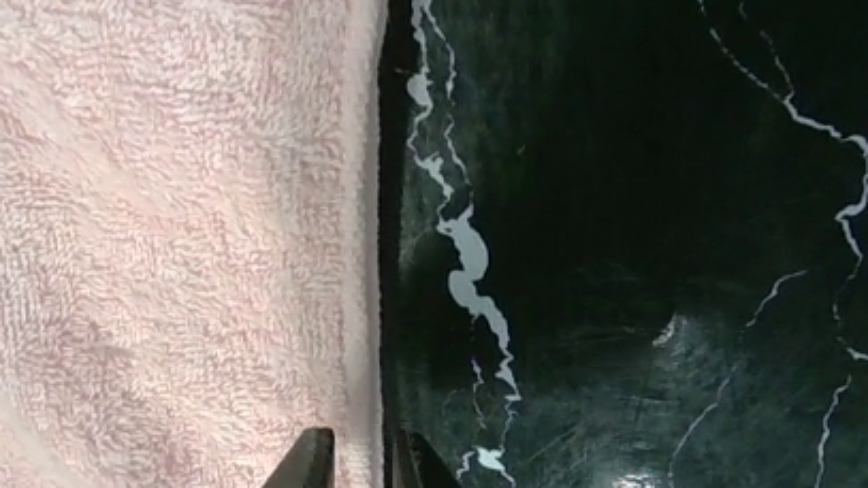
From the tips of the fingers, how far forward along the approach axis is the pink terry towel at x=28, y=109?
A) 7.4 centimeters
B) 2.5 centimeters
C) 5.2 centimeters
D) 3.6 centimeters
Answer: D)
How far to the side of the end effector does the pink terry towel lie?
A) 5.5 centimeters to the right
B) 5.5 centimeters to the left
Answer: B)
